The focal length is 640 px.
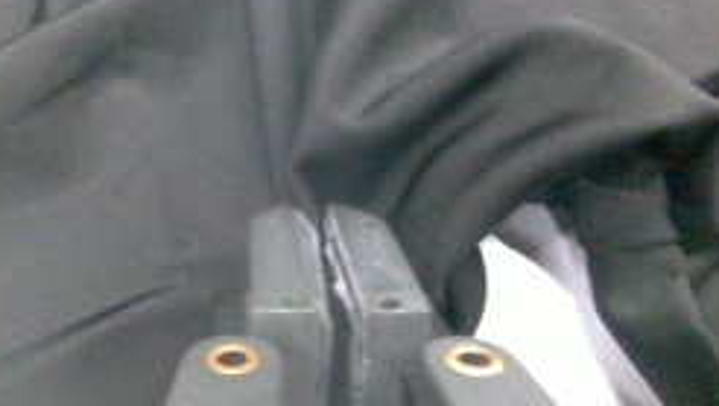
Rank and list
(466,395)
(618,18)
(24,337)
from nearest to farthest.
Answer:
(466,395), (24,337), (618,18)

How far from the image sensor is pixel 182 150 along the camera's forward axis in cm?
13.7

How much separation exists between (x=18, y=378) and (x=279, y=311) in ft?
0.222

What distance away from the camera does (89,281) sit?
121 mm

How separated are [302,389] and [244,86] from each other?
0.087m

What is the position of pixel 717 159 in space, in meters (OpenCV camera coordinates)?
(0.070, -0.009, 0.140)

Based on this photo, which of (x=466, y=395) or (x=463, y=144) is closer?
(x=466, y=395)

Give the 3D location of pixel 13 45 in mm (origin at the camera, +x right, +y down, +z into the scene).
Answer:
(-78, -36, 135)

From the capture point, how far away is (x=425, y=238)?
0.118 meters

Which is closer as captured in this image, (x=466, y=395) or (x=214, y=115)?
(x=466, y=395)

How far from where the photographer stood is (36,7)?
0.467 ft

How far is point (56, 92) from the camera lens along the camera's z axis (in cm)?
13.5

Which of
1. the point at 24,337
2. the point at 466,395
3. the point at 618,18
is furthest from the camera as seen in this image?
the point at 618,18

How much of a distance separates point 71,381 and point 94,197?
0.039 meters

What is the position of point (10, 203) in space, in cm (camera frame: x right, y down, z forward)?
(-7.5, 0.0, 12.6)

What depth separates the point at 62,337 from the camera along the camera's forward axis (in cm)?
11.6

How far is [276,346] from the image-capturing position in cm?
7.3

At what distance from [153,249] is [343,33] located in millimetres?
60

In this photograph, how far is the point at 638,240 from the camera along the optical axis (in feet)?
0.440

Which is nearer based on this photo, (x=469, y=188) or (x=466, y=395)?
(x=466, y=395)

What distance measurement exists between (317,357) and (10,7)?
0.399 feet

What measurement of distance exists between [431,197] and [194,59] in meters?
0.065

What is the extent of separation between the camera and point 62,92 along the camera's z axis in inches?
5.36
